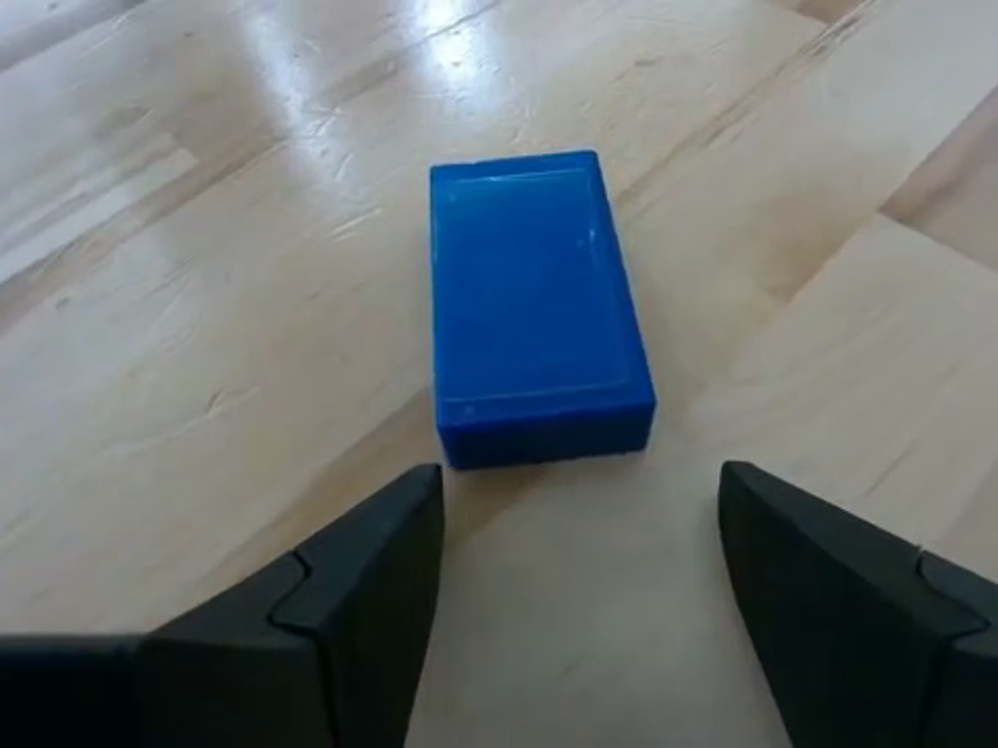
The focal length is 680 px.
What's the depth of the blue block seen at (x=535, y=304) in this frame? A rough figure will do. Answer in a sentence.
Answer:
In camera coordinates, the blue block seen at (x=535, y=304) has a depth of 4 inches.
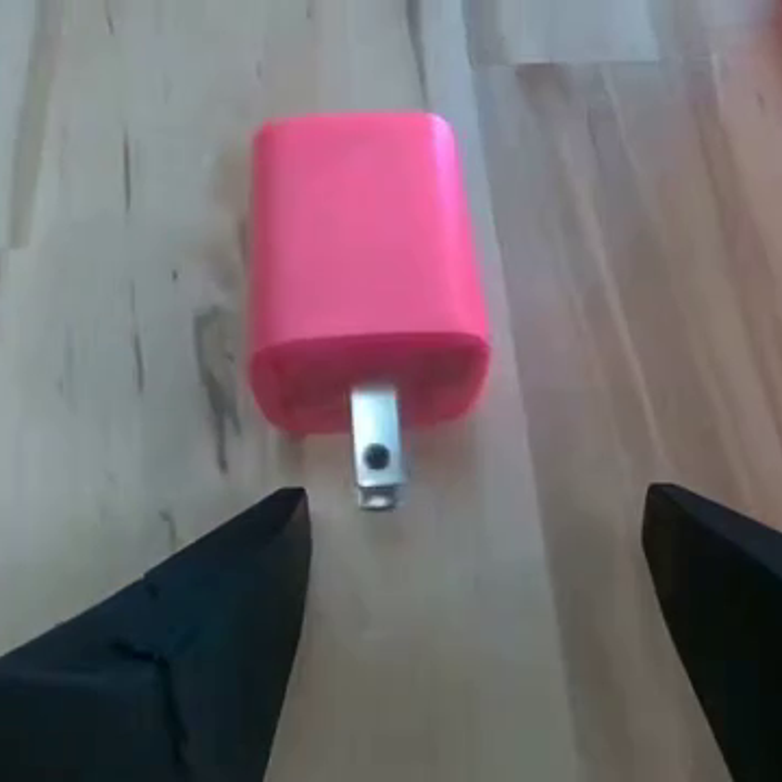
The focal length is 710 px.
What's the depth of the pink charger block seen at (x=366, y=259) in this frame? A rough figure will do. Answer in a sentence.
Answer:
In camera coordinates, the pink charger block seen at (x=366, y=259) has a depth of 4 inches.
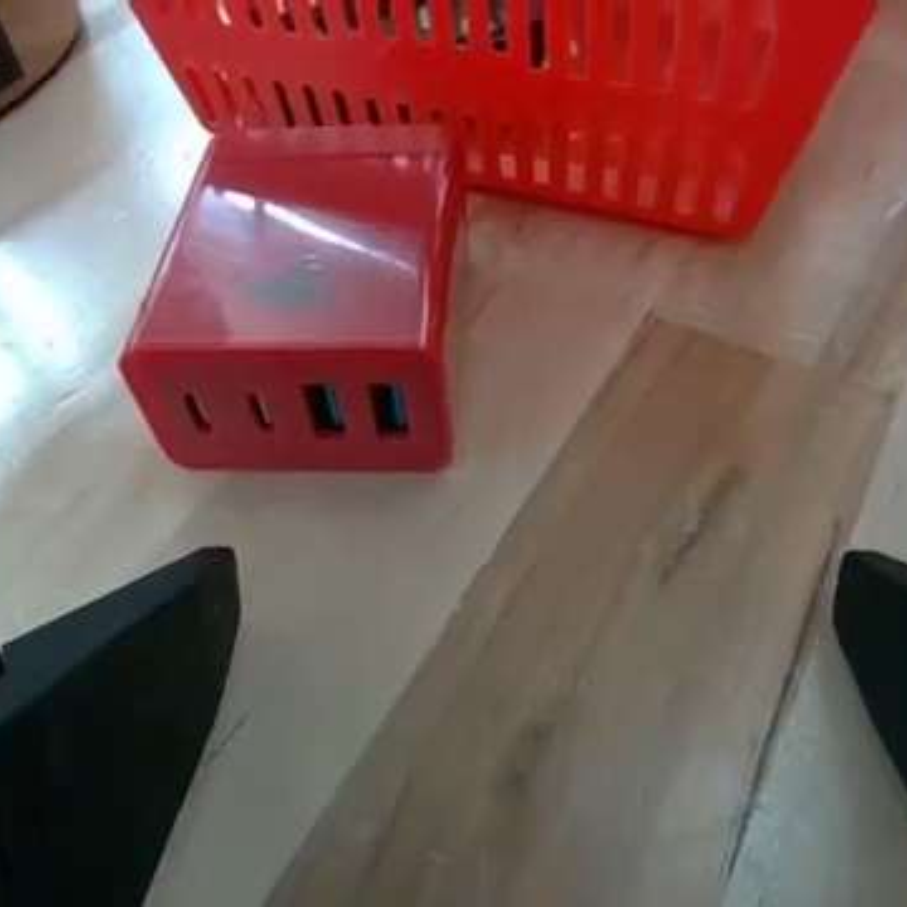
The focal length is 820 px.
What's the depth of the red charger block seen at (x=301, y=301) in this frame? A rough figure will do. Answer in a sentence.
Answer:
In camera coordinates, the red charger block seen at (x=301, y=301) has a depth of 4 inches.
